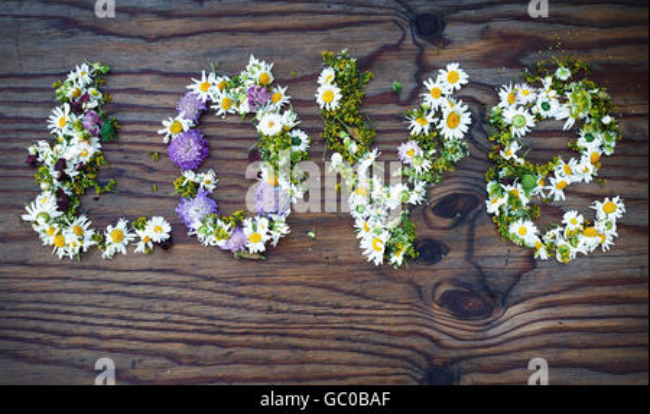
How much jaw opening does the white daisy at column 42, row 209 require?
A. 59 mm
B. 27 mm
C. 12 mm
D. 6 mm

B

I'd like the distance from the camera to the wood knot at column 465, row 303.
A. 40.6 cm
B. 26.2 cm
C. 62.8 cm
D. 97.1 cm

A

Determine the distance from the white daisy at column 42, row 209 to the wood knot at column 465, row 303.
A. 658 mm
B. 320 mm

B

